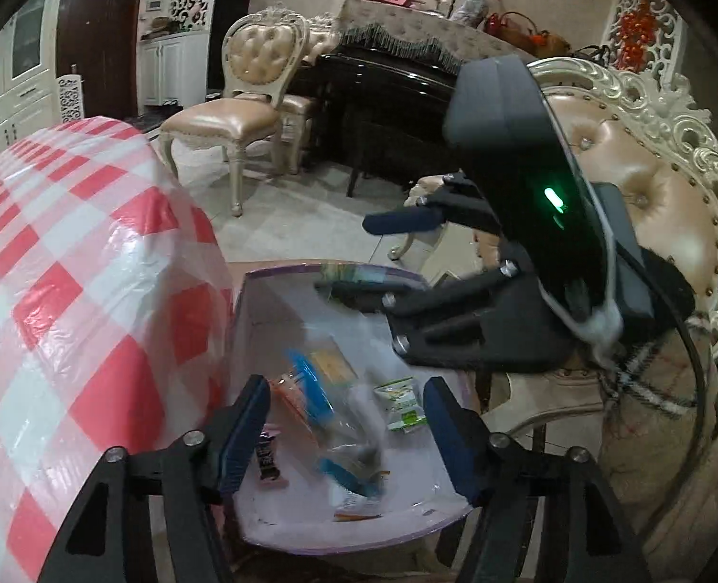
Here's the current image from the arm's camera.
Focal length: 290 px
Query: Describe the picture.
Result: A gripper's dark jaws point at an open box of small wrapped packets, with another black gripper device above it, a red and white checked tablecloth on the left and ornate tufted chairs behind.
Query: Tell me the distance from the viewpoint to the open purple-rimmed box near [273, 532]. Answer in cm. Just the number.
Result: 21.9
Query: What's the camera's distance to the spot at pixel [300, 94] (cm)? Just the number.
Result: 149.0
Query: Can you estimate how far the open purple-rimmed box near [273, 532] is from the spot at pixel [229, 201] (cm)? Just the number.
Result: 150.3
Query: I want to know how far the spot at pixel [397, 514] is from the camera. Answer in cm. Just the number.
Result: 29.0
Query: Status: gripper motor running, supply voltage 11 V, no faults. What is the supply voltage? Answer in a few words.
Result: 11 V
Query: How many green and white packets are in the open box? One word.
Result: One
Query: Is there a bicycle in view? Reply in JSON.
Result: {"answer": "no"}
